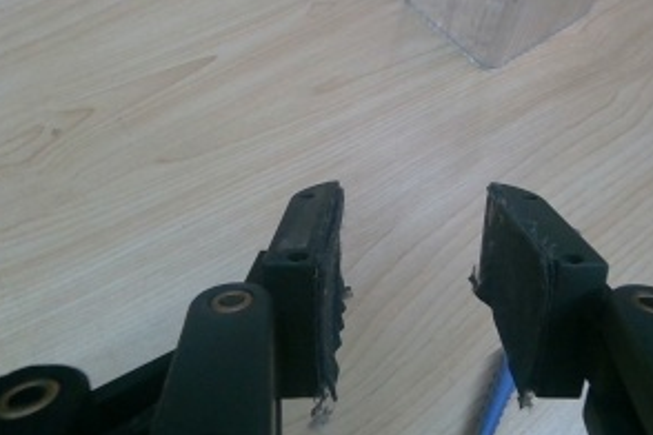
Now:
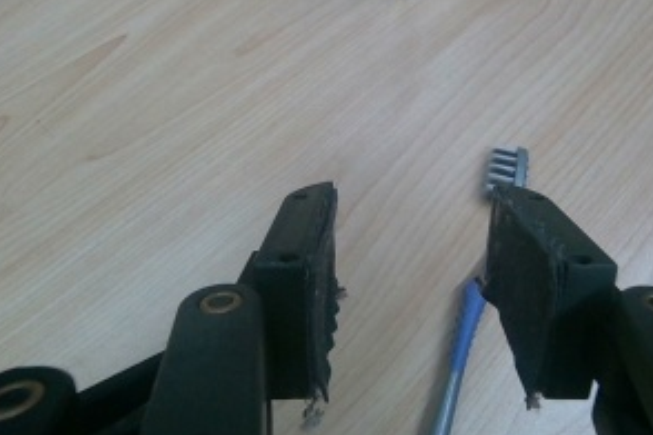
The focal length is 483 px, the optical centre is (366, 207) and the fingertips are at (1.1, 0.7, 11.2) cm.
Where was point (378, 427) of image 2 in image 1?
out of view
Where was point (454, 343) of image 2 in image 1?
[486, 409]
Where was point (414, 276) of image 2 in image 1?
[452, 333]
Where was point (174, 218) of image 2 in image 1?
[229, 232]
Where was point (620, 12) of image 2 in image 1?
out of view
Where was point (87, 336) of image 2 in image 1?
[122, 330]
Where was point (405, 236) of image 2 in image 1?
[449, 292]
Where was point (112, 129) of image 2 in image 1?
[186, 138]
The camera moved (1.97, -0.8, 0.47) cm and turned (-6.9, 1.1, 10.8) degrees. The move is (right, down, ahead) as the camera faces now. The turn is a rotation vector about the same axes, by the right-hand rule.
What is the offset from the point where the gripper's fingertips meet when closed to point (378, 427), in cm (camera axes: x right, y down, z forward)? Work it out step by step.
In image 1: out of view, so can't triangulate
Depth ≈ 18.6 cm
Right of the camera = (x - centre x) × depth / focal length = (378 - 366) × 18.6 / 483 = 0.5 cm
Down from the camera = (y - centre y) × depth / focal length = (427 - 207) × 18.6 / 483 = 8.5 cm
From the fingertips = (right, down, depth) - fingertips = (0.5, 8.5, 18.6) - (1.1, 0.7, 11.2) = (-0.6, 7.8, 7.4) cm
If I closed now, would that point be between the fingertips? no
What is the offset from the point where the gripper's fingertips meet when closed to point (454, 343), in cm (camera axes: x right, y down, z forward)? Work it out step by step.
In image 1: (486, 409)
Lens distortion: small
Corrected for the turn = (486, 409) rotated by (6.9, -1.1, -10.8) degrees = (501, 320)
Shift in x = 501 - 454 = 47 px
Pixels from centre = 501 - 366 = 135 px
Depth = (focal length × move right - pixels from centre × move ahead) / shift = (483 × 1.97 - 135 × 0.47) / 47 = (951.51 - 63.45) / 47 = 888.06 / 47 = 18.9 cm
Right of the camera = (x - centre x) × depth / focal length = (454 - 366) × 18.9 / 483 = 3.4 cm
Down from the camera = (y - centre y) × depth / focal length = (343 - 207) × 18.9 / 483 = 5.3 cm
From the fingertips = (right, down, depth) - fingertips = (3.4, 5.3, 18.9) - (1.1, 0.7, 11.2) = (2.3, 4.6, 7.7) cm
If I closed now, would that point be between the fingertips? no
